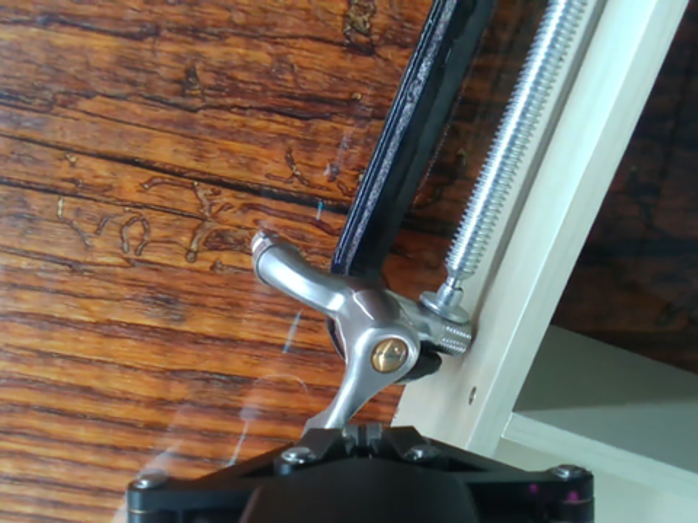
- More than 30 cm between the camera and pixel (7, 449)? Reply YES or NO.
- YES
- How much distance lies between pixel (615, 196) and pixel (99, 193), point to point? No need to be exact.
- 32 cm
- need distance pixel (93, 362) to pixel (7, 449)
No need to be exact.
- 9 cm
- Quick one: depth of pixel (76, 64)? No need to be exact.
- 40 cm
